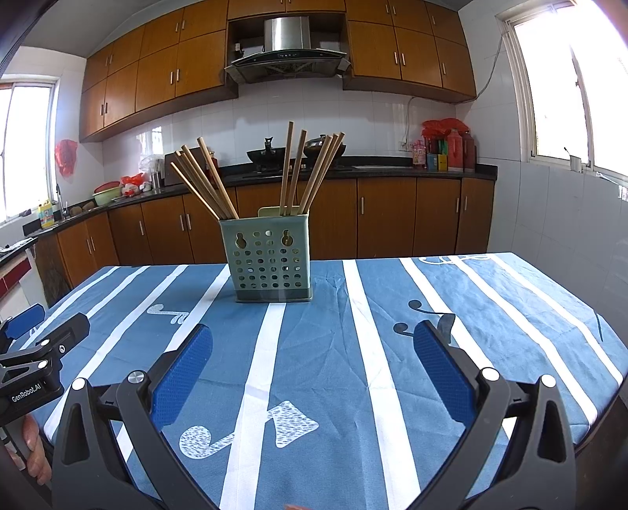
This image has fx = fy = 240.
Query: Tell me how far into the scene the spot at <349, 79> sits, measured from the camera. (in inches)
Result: ~57.9 inches
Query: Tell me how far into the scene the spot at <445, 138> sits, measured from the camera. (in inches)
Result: ~64.4 inches
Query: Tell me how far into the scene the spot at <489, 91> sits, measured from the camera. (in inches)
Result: ~48.0 inches
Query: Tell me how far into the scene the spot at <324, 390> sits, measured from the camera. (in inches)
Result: ~8.9 inches
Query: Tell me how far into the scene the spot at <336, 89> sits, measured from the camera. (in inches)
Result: ~67.1 inches
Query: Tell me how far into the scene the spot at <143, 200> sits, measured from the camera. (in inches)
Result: ~54.8 inches
